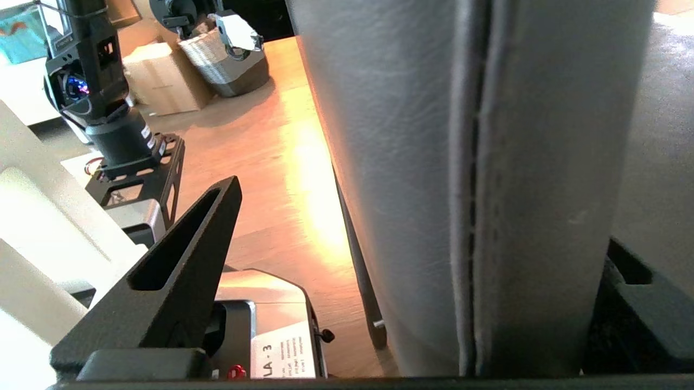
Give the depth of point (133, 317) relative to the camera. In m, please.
Around 0.068 m
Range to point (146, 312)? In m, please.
Around 0.069 m
